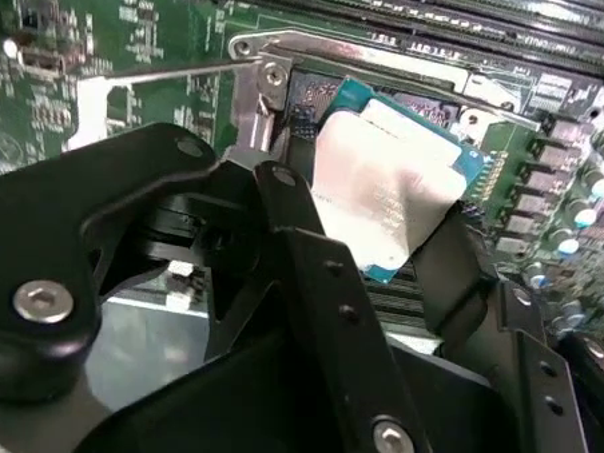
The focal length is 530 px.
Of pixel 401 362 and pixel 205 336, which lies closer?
pixel 401 362

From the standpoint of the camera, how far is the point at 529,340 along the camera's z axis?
0.316 feet

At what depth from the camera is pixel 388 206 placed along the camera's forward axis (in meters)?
0.144

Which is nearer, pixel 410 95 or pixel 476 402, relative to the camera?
pixel 476 402

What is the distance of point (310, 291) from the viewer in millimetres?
78

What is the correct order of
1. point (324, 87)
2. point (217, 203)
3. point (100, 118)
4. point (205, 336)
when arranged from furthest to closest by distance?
point (205, 336) → point (324, 87) → point (100, 118) → point (217, 203)

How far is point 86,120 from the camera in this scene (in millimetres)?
142

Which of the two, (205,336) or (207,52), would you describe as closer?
(207,52)

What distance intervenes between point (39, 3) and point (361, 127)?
0.118m

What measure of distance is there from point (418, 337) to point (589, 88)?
0.438ft

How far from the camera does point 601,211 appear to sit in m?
0.205

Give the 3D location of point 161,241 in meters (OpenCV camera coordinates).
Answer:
(-0.027, 0.003, 0.104)

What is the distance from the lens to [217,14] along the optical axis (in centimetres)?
17.3

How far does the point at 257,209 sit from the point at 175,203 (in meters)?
0.016

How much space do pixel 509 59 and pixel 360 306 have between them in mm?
130

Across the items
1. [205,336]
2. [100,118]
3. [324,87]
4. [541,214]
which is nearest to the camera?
[100,118]

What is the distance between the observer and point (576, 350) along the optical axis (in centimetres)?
10.7

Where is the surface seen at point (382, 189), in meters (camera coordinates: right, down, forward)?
(0.022, -0.010, 0.141)

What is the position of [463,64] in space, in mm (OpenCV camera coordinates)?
(54, -55, 175)

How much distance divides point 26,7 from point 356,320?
0.163 m

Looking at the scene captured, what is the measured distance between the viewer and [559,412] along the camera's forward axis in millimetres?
81

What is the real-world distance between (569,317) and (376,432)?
0.663 ft

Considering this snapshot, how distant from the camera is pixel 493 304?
0.114 meters
